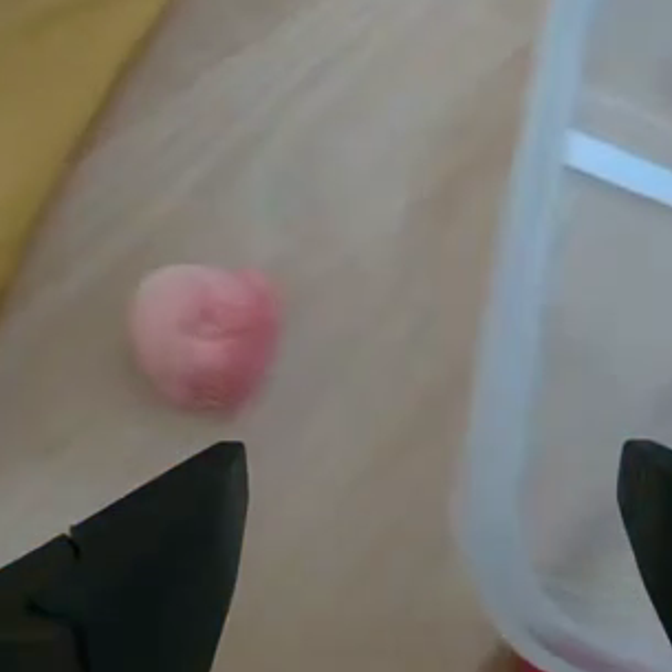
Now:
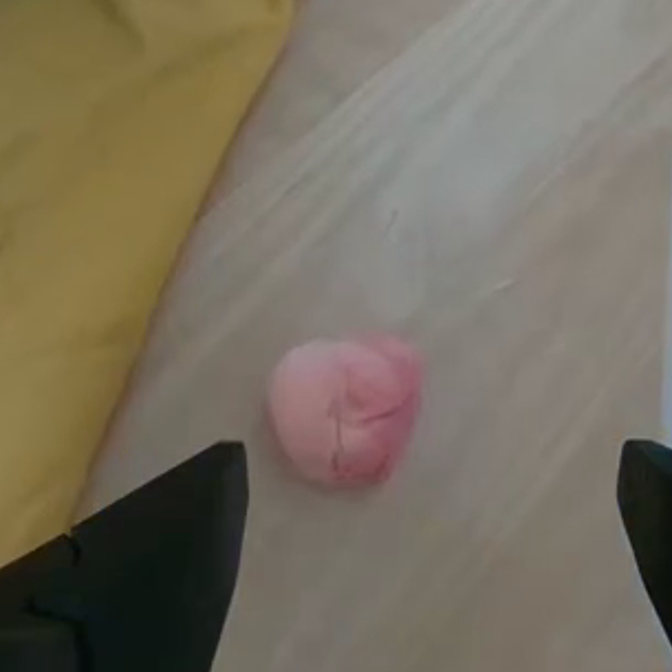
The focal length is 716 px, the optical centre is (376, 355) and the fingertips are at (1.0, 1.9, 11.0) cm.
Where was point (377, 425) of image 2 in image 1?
[234, 346]
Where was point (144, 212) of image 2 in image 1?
[19, 147]
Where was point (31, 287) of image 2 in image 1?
out of view
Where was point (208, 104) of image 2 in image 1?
[89, 49]
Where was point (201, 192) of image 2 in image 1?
[77, 133]
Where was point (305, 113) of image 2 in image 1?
[187, 68]
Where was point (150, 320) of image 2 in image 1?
[20, 248]
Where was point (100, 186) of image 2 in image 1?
out of view
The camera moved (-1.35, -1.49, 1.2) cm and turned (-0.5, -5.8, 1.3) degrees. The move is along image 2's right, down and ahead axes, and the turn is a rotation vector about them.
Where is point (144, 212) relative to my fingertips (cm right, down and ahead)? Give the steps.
Match in image 1: (19, 147)
Lens distortion: small
Without the rotation = (19, 147) rotated by (0.5, 5.8, -1.3) degrees = (100, 156)
Shift in y = 156 − 212 = -56 px
Pixels from centre = 156 − 355 = -199 px
Depth = (focal length × move down − pixels from centre × move ahead) / shift = (716 × (-1.49) − (-199) × 1.2) / (-56) = (-1066.84 − (-238.8)) / (-56) = -828.04 / (-56) = 14.8 cm
Right of the camera = (x − centre x) × depth / focal length = (144 − 376) × 14.8 / 716 = -4.8 cm
Down from the camera = (y − centre y) × depth / focal length = (212 − 355) × 14.8 / 716 = -3.0 cm
Offset = (right, down, depth) − fingertips = (-4.8, -3.0, 14.8) − (1.0, 1.9, 11.0) = (-5.8, -4.9, 3.8) cm
If I closed now, would that point be between the fingertips? no
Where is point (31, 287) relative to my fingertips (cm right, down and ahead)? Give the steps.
Match in image 1: out of view, so can't triangulate
Estimated depth ≈ 13.7 cm
Right of the camera = (x − centre x) × depth / focal length = (31 − 376) × 13.7 / 716 = -6.6 cm
Down from the camera = (y − centre y) × depth / focal length = (287 − 355) × 13.7 / 716 = -1.3 cm
Offset = (right, down, depth) − fingertips = (-6.6, -1.3, 13.7) − (1.0, 1.9, 11.0) = (-7.6, -3.2, 2.7) cm
If I closed now, would that point be between the fingertips? no
